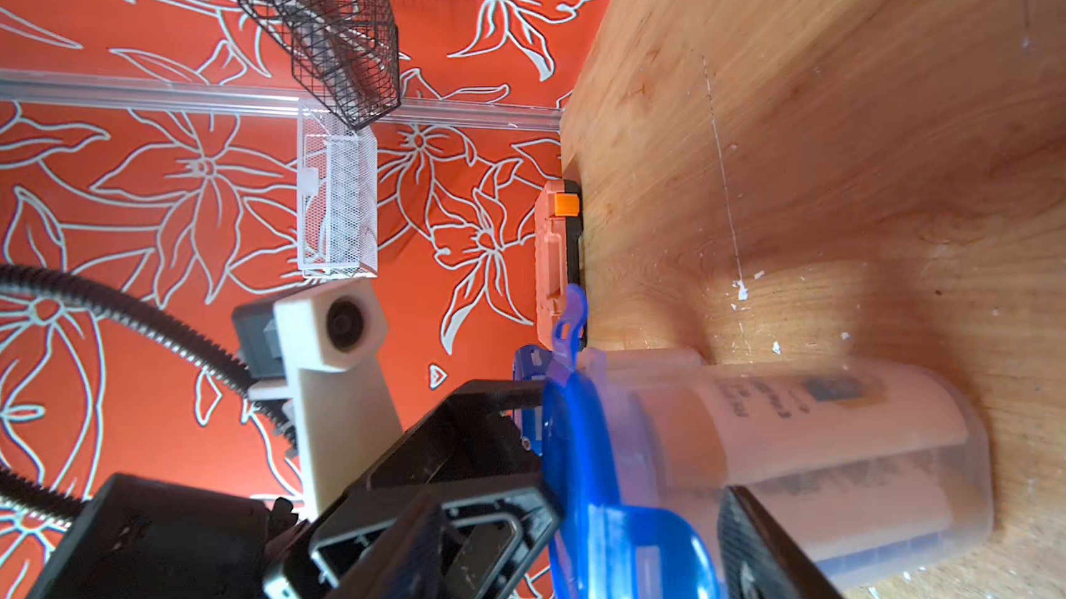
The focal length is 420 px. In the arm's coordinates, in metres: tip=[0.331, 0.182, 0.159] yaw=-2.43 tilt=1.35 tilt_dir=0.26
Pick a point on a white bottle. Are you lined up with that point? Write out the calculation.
White bottle: pixel (809, 426)
Going straight down, the gripper lands at: (1054, 448)
Offset right in the picture ≈ -0.022 m
Offset up in the picture ≈ 0.003 m
Picture right, in the arm's axes = (cos(yaw), sin(yaw)) = (cos(-2.43), sin(-2.43)) = (-0.757, -0.653)
Picture up, in the arm's axes = (-sin(yaw), cos(yaw)) = (0.653, -0.757)
Move = offset right · picture right + offset up · picture up = -0.022 · (-0.757, -0.653) + 0.003 · (0.653, -0.757) = (0.019, 0.012) m
Target = tip + move = (0.331, 0.182) + (0.019, 0.012) = (0.350, 0.194) m
Distance to move = √(0.019² + 0.012²) = 0.022 m
Lined up (within 0.02 m)? 0.022 ≥ 0.02, so no
